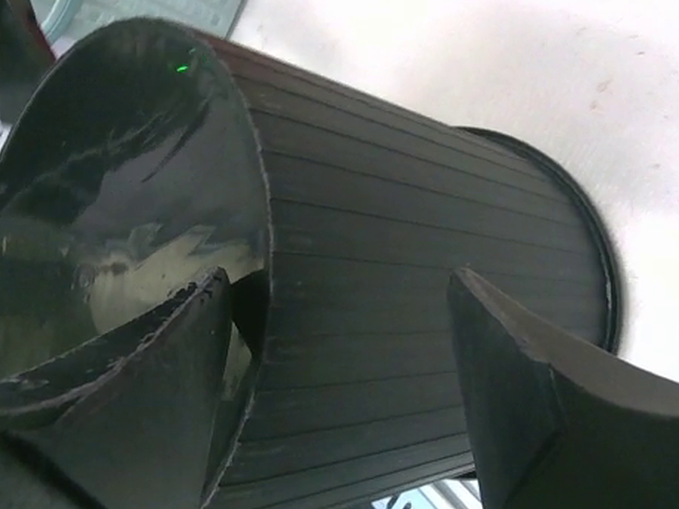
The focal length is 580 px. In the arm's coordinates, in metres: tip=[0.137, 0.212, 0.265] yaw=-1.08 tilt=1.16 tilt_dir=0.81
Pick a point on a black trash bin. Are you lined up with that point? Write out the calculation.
Black trash bin: pixel (309, 212)
Spot straight below the gripper: (536, 293)
Offset right in the picture: about -0.014 m
Offset up in the picture: about 0.019 m
Picture right, in the arm's axes = (cos(yaw), sin(yaw)) = (cos(-1.08), sin(-1.08)) = (0.471, -0.882)
Picture up, in the arm's axes = (-sin(yaw), cos(yaw)) = (0.882, 0.471)
Move = offset right * picture right + offset up * picture up = -0.014 * (0.471, -0.882) + 0.019 * (0.882, 0.471) = (0.010, 0.021) m
Goal = tip + move = (0.137, 0.212) + (0.010, 0.021) = (0.147, 0.233) m
Distance to move = sqrt(0.010^2 + 0.021^2) = 0.023 m
Lined up (within 0.02 m)? 0.023 >= 0.02, so no
